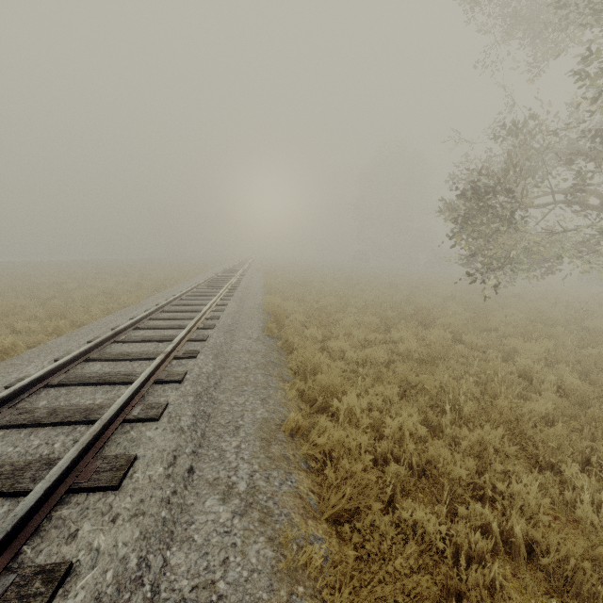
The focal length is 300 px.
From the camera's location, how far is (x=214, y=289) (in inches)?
597

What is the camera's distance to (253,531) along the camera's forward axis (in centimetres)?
251

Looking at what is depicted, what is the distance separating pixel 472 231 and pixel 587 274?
22496 mm

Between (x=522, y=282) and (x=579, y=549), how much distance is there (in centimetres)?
2871

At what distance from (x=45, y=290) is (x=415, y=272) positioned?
31.0 meters

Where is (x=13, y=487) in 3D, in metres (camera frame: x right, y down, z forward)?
(-2.50, 1.62, 2.62)

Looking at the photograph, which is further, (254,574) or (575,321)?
(575,321)

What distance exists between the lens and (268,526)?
2.59 metres

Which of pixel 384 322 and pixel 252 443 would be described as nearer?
pixel 252 443

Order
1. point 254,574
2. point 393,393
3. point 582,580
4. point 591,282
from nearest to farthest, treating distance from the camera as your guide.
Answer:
point 254,574 → point 582,580 → point 393,393 → point 591,282

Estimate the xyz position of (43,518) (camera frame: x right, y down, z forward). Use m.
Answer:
(-1.98, 1.67, 2.32)

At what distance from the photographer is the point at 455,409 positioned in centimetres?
527

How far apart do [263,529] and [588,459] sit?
4.38 m

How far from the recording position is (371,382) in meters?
6.37

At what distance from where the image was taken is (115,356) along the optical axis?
5719 mm

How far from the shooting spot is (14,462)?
2924 millimetres

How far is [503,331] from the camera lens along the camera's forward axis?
9.76 m

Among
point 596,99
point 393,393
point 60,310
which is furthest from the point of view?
point 60,310

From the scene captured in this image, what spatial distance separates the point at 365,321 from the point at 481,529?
7800 mm

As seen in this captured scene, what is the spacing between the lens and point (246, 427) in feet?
12.9

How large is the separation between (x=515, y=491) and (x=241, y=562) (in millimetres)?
2897

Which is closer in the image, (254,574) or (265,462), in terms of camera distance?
(254,574)

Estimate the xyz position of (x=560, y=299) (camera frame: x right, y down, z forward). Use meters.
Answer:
(12.99, -0.12, 15.14)
